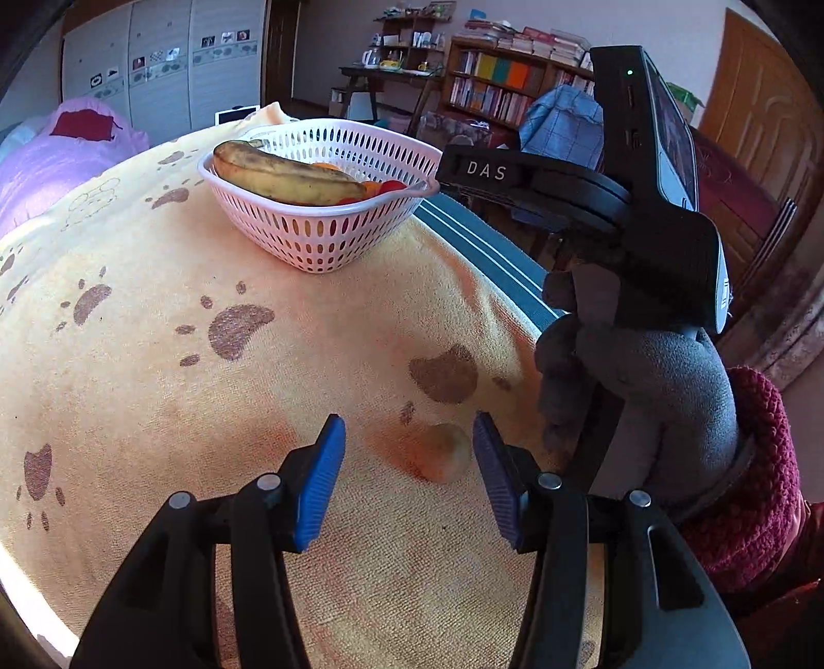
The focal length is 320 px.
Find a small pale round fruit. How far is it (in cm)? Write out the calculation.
Pixel: (442, 451)
Opposite edges: (420, 475), (464, 431)
Span in the image = √((464 − 420)² + (475 − 431)²) = 62 px
Physical span ≈ 3.0 cm
Distance = focal length × physical span ÷ span in the image = 320 × 3.0 ÷ 62 = 15.5 cm
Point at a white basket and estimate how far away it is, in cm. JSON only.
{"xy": [315, 240], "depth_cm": 16.9}
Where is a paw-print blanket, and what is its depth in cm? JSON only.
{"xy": [167, 356], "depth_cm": 15.3}
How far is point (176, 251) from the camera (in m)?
0.204
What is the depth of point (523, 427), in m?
0.169
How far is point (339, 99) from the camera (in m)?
2.608
